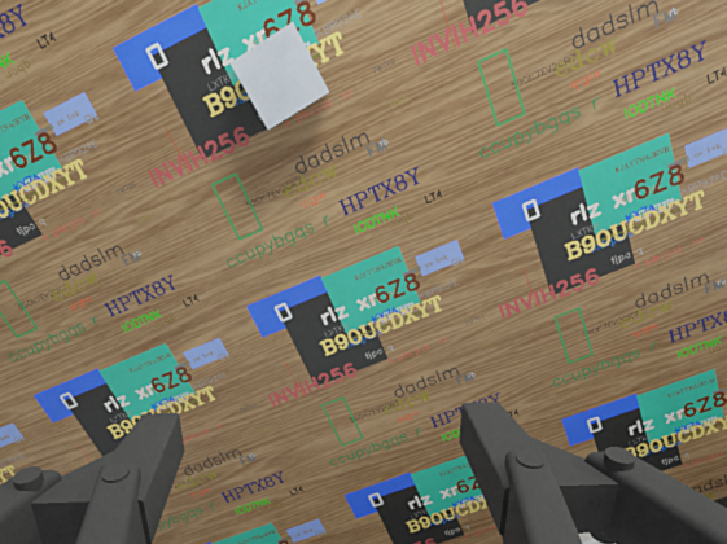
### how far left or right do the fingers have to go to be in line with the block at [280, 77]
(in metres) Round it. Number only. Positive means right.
-0.02

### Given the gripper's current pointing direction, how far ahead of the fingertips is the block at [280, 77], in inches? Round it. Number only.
11

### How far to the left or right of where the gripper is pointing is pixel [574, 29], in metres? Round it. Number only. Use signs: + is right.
0.19

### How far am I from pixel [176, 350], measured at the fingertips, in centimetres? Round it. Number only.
39

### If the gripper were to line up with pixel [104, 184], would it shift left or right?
left

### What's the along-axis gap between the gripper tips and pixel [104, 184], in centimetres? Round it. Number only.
34

